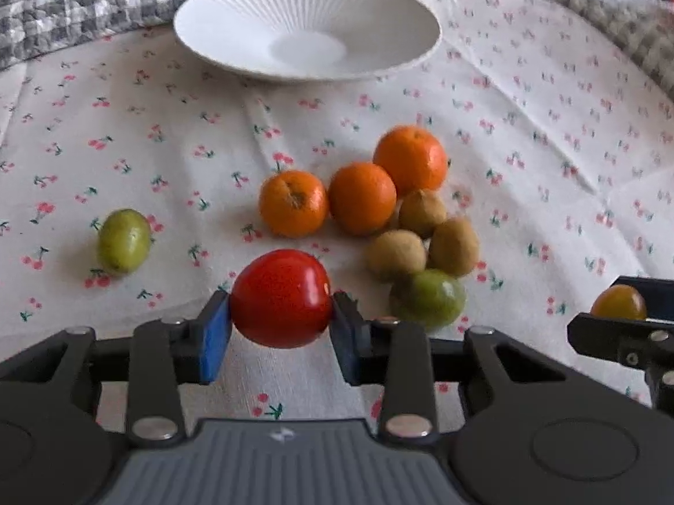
Does the red tomato measure less than 78 mm from side to side?
A. Yes
B. No
A
Find the depth of the red tomato.
A. 202 mm
B. 314 mm
C. 489 mm
D. 129 mm
D
From where this photo was taken, how far away is the green fruit at pixel (124, 243)?
A. 96 mm
B. 199 mm
B
Find the distance between the red tomato at pixel (281, 295) and the white ribbed bowl at pixel (269, 26).
A. 66 mm
B. 141 mm
C. 299 mm
C
